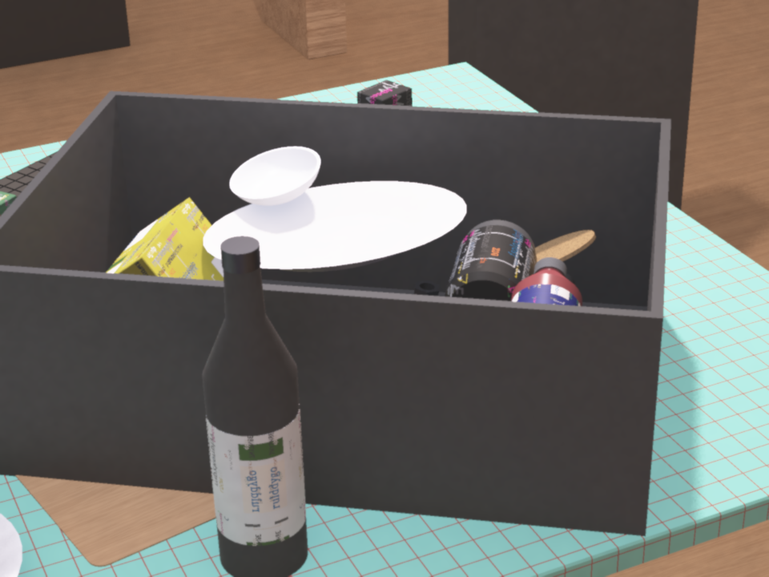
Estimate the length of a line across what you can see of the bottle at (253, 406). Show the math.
True size ≈ 7.4 cm
Endpoints: (205, 409), (298, 404)
Size in the image = √((298 - 205)² + (409 - 404)²) = 93 px
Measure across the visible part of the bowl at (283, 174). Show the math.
True size ≈ 9.3 cm
Endpoints: (233, 191), (320, 162)
Size in the image = √((320 - 233)² + (191 - 162)²) = 92 px
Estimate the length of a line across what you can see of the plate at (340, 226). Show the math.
True size ≈ 25.2 cm
Endpoints: (204, 246), (465, 208)
Size in the image = √((465 - 204)² + (246 - 208)²) = 264 px
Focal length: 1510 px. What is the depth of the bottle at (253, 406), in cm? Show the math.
Depth = focal length · true size / size in the image = 1510 · 7.4 / 93 = 120.2 cm
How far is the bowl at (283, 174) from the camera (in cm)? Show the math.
Depth = focal length · true size / size in the image = 1510 · 9.3 / 92 = 152.6 cm
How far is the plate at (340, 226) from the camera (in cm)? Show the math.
Depth = focal length · true size / size in the image = 1510 · 25.2 / 264 = 144.1 cm
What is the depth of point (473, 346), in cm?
124.5
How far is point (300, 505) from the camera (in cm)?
125.6
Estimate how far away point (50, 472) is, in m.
1.394
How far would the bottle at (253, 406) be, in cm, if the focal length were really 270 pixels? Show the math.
Depth = focal length · true size / size in the image = 270 · 7.4 / 93 = 21.5 cm
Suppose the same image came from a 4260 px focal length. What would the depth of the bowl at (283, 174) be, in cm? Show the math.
Depth = focal length · true size / size in the image = 4260 · 9.3 / 92 = 430.6 cm
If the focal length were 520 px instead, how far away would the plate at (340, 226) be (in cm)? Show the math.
Depth = focal length · true size / size in the image = 520 · 25.2 / 264 = 49.6 cm
